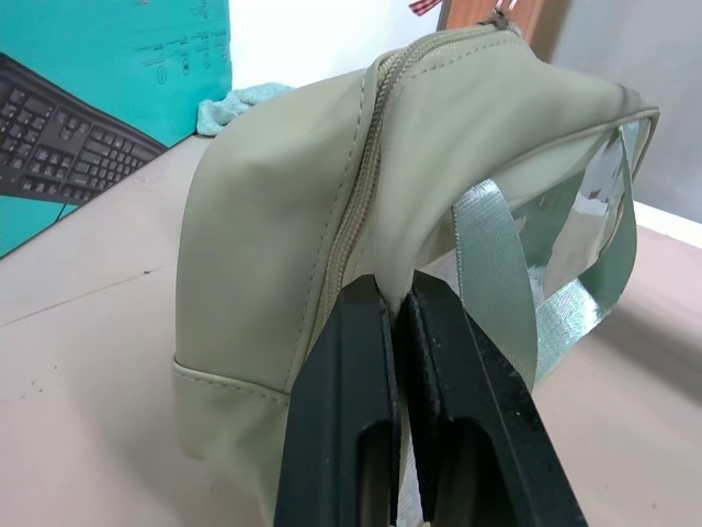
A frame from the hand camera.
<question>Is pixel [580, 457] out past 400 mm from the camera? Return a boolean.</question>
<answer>false</answer>
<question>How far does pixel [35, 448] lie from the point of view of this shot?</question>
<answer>18.6 cm</answer>
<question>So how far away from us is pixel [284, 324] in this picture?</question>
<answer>11.9 cm</answer>
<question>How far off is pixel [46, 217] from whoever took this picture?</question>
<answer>31.9 cm</answer>
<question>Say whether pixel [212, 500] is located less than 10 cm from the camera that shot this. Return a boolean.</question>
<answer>false</answer>
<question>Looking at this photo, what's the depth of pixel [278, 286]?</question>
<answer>11.5 cm</answer>
